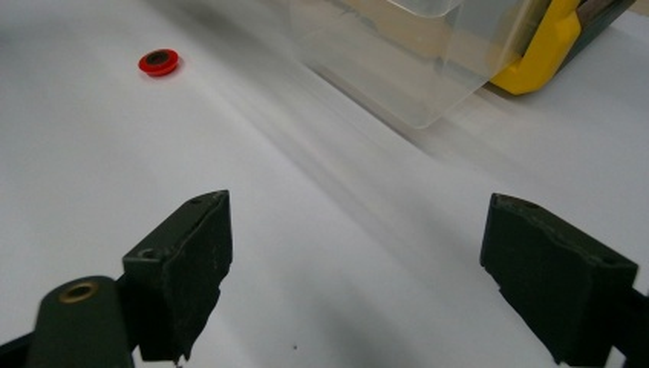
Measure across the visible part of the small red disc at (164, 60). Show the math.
True size ≈ 2.8 cm
Opposite edges: (143, 71), (177, 54)
Apparent size = √((177 - 143)² + (71 - 54)²) = 38 px
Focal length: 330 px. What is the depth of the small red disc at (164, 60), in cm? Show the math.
Distance = focal length · true size / apparent size = 330 · 2.8 / 38 = 24.3 cm
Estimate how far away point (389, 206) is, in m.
0.176
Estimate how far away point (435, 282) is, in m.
0.151
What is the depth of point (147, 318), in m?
0.062
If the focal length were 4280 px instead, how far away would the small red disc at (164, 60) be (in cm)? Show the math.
Distance = focal length · true size / apparent size = 4280 · 2.8 / 38 = 315.4 cm
